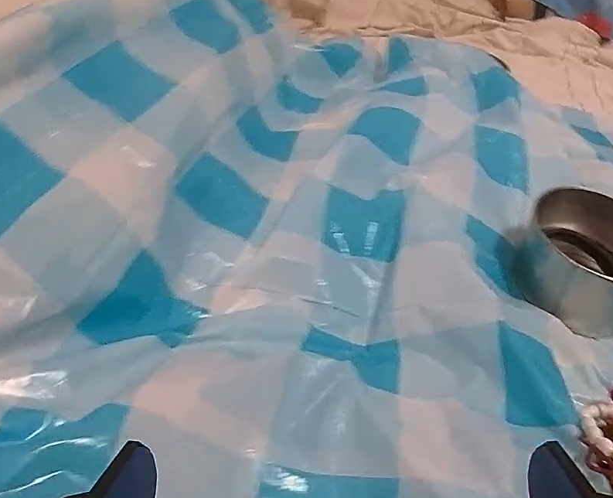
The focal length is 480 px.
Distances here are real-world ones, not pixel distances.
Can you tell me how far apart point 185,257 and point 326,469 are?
14.2 cm

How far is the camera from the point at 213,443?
16.2cm

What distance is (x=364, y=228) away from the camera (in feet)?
0.960

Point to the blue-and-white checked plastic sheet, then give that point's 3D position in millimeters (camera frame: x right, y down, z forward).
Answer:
(264, 290), at (-23, 22, 259)

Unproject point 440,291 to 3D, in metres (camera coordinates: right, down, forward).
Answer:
(0.073, 0.023, 0.254)

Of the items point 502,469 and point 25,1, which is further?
point 25,1

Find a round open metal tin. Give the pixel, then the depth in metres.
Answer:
(598, 259), 0.292 metres

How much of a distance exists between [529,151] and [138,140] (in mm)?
308

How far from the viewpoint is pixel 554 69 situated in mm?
714

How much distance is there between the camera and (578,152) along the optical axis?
1.450ft

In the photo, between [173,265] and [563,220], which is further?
[563,220]

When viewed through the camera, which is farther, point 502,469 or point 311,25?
point 311,25

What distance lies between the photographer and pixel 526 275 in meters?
0.278

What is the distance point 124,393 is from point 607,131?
25.18 inches

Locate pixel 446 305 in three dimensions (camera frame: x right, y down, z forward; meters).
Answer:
(0.075, 0.030, 0.248)

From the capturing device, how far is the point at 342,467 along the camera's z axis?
0.166m

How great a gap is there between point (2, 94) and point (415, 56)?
0.418 metres

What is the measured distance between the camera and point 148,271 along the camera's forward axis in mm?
229

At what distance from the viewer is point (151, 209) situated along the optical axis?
0.778 feet
